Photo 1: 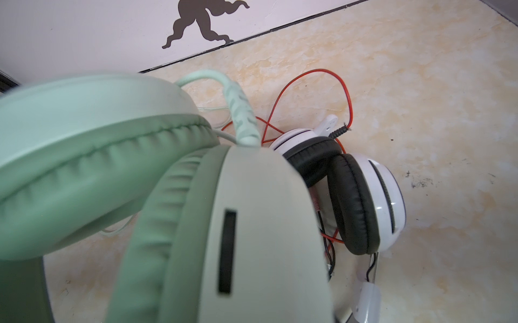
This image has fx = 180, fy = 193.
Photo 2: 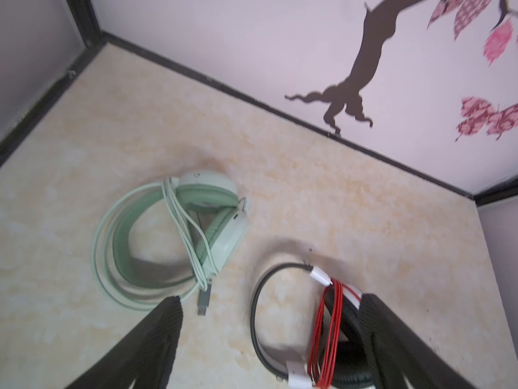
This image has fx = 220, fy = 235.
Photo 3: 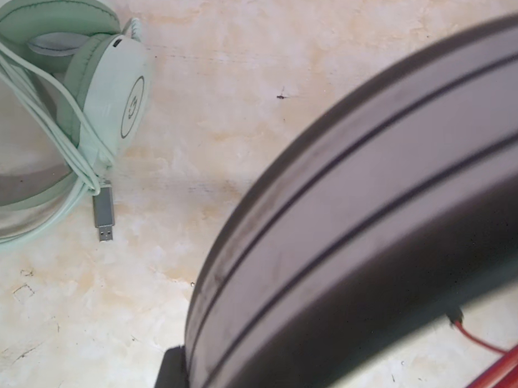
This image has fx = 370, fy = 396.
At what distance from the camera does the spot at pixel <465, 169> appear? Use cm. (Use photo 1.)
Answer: 23.7 centimeters
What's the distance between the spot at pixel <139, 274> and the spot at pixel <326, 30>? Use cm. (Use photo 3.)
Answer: 33.4 centimeters
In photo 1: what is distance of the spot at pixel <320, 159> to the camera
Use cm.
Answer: 19.9 centimeters
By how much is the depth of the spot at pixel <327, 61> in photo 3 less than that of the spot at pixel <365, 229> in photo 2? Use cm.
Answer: 6.6 centimeters
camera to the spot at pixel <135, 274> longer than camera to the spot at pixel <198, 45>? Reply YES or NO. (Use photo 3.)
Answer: NO
